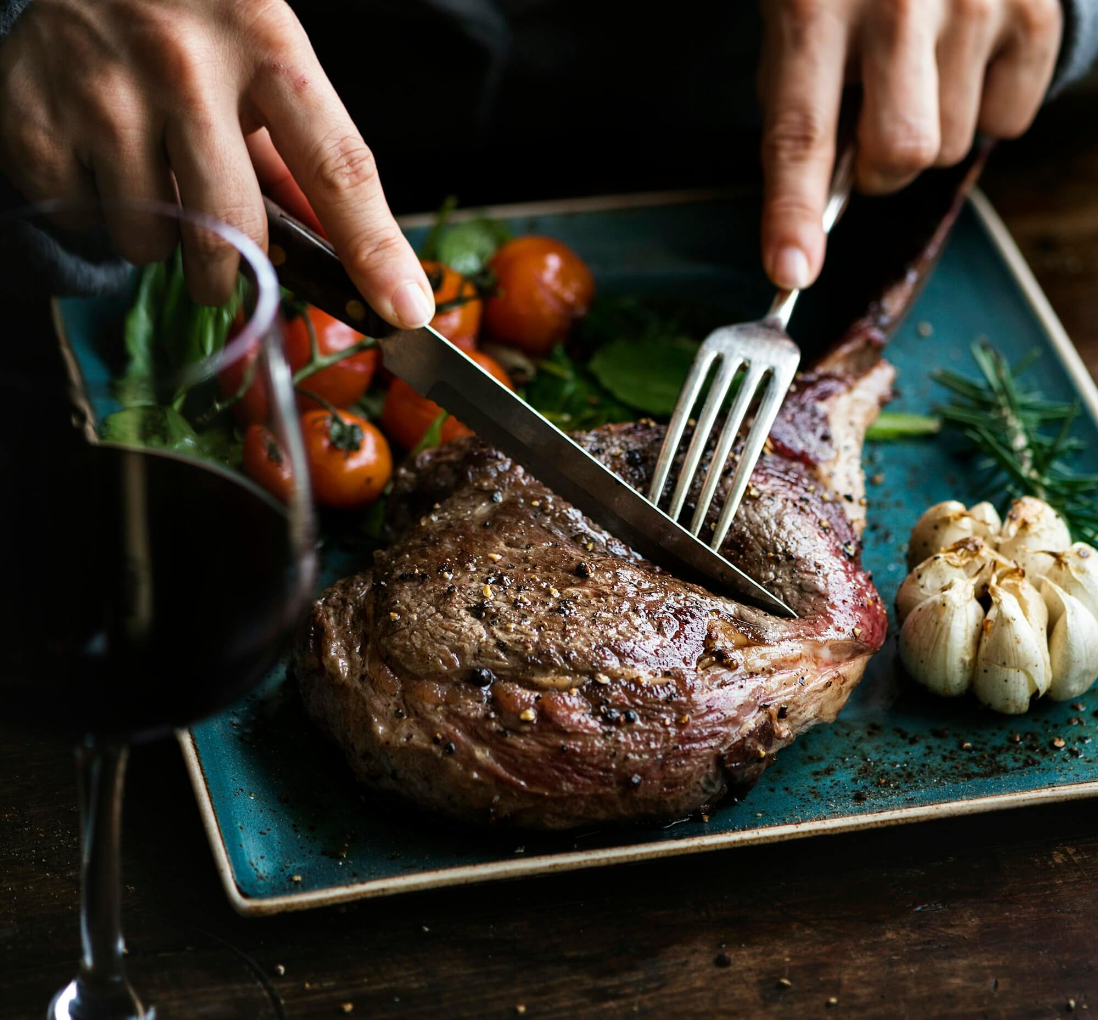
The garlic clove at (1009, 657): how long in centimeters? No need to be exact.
3 centimeters.

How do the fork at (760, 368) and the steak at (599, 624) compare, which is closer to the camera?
The steak.

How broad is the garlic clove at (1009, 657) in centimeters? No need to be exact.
2 centimeters.

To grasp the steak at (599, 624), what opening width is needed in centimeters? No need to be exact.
10 centimeters.

